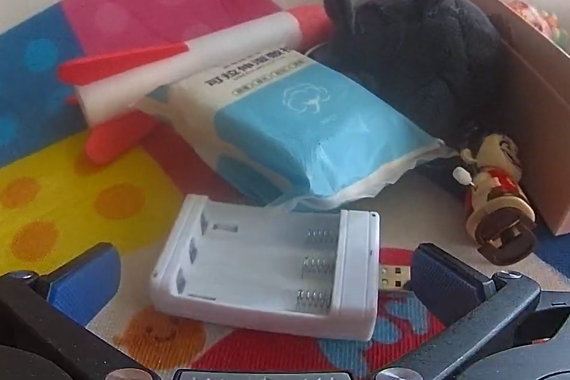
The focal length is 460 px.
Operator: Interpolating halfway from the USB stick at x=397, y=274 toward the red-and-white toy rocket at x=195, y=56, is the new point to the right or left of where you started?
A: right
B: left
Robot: B: left
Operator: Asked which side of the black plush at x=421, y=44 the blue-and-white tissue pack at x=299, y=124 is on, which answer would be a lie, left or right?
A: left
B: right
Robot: B: right
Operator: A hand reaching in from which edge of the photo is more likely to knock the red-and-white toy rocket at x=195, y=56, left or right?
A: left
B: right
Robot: A: left
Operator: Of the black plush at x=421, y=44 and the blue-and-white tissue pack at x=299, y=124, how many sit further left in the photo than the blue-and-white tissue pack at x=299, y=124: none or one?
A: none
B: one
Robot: A: none
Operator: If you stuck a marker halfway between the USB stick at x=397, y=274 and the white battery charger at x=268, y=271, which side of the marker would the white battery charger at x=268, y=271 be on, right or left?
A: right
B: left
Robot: B: left
